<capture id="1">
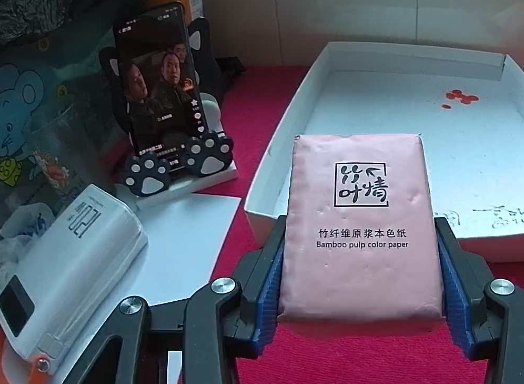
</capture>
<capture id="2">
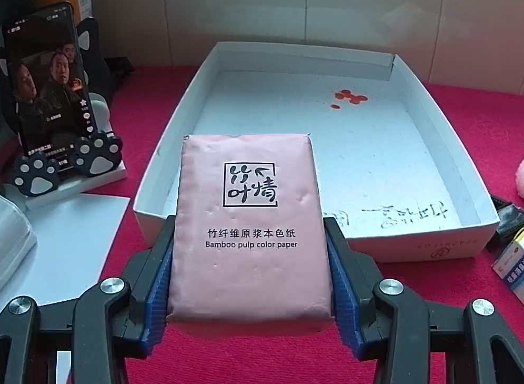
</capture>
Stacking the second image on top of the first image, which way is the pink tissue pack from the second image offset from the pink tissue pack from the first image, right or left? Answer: Left
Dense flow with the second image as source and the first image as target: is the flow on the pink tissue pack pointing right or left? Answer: Right
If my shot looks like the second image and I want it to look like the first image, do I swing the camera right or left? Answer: Left
